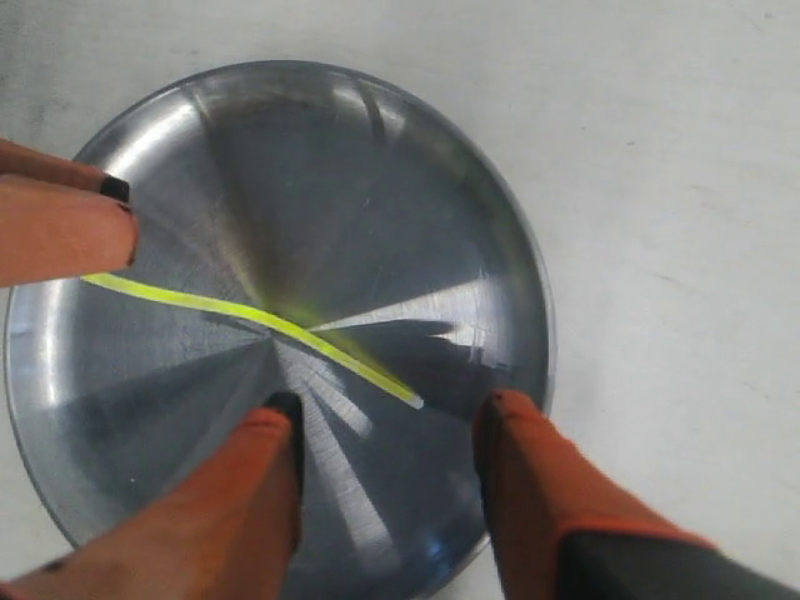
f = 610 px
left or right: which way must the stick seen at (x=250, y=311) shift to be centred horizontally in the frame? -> right
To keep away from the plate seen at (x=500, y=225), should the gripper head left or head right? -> left
